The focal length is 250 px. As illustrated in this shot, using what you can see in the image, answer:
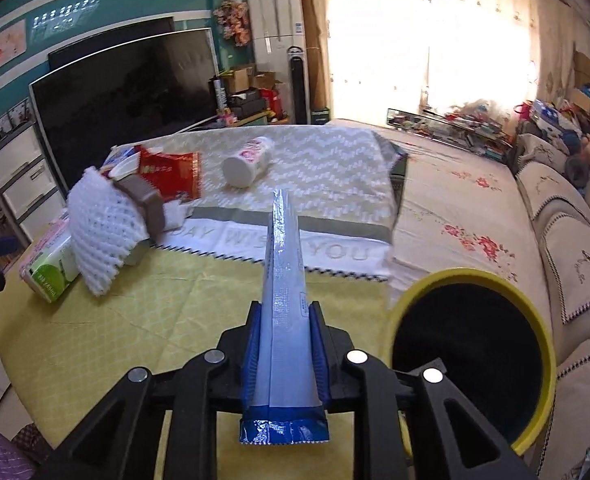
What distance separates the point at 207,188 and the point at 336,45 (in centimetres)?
280.1

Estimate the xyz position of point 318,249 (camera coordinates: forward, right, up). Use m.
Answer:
(0.230, 0.022, -0.009)

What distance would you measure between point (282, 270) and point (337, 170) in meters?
0.249

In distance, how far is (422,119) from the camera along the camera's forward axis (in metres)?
2.000

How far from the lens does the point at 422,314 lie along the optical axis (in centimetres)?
24.9

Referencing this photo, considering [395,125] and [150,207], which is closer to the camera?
[150,207]

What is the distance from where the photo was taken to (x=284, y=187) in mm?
312

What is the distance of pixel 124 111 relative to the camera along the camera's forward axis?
4.090 feet

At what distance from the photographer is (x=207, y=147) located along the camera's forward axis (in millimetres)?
432

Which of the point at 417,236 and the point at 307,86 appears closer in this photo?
the point at 417,236

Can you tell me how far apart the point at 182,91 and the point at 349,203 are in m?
1.952

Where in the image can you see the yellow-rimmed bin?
(538, 319)

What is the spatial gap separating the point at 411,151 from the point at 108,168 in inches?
73.52

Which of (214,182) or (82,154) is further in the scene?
(82,154)

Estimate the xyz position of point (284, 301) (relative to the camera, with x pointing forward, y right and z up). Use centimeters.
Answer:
(11.3, -0.5, -2.8)

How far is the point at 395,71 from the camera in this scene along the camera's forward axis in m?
2.006

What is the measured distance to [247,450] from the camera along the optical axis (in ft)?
0.357

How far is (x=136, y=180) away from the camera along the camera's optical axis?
218 millimetres
